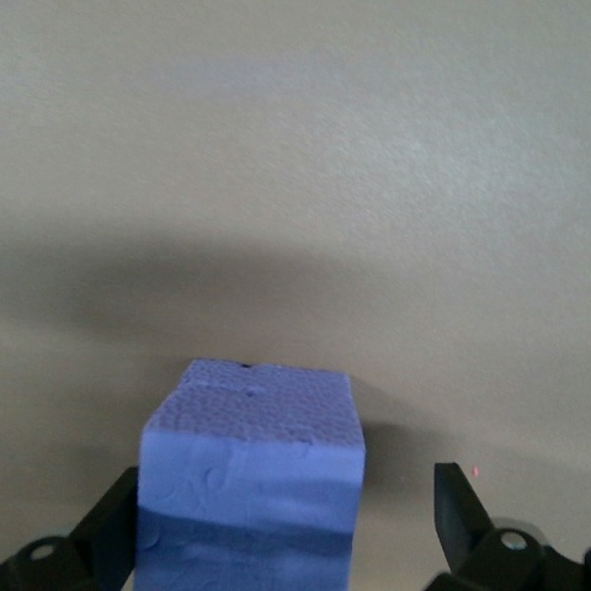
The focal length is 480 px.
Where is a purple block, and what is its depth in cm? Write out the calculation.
Pixel: (254, 450)
Endpoints: (140, 474), (361, 481)
Apparent span = √((361 - 140)² + (481 - 474)²) = 221 px
Physical span ≈ 5.8 cm
Depth = focal length · physical span / apparent span = 480 · 5.8 / 221 = 12.6 cm
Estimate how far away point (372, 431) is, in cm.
18.2
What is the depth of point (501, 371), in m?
0.179
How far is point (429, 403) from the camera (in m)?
0.181
